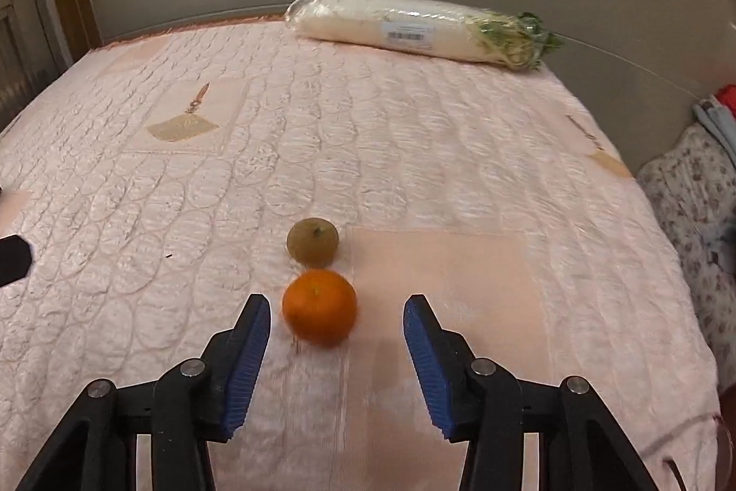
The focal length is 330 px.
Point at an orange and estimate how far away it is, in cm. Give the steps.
Position in the image: (318, 304)
Edges: (283, 295), (356, 316)
Apparent span = sqrt((356 - 283)**2 + (316 - 295)**2) = 76 px
True span ~ 3.2 cm
Distance = focal length * true span / apparent span = 330 * 3.2 / 76 = 13.9 cm
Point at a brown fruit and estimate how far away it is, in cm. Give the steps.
Position in the image: (312, 239)
Edges: (288, 234), (337, 250)
Apparent span = sqrt((337 - 288)**2 + (250 - 234)**2) = 52 px
True span ~ 2.5 cm
Distance = focal length * true span / apparent span = 330 * 2.5 / 52 = 15.9 cm
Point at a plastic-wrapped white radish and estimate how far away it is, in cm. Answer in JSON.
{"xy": [416, 26], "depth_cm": 31.2}
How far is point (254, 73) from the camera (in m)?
0.324
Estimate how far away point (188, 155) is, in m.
0.233
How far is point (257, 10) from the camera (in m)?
0.585
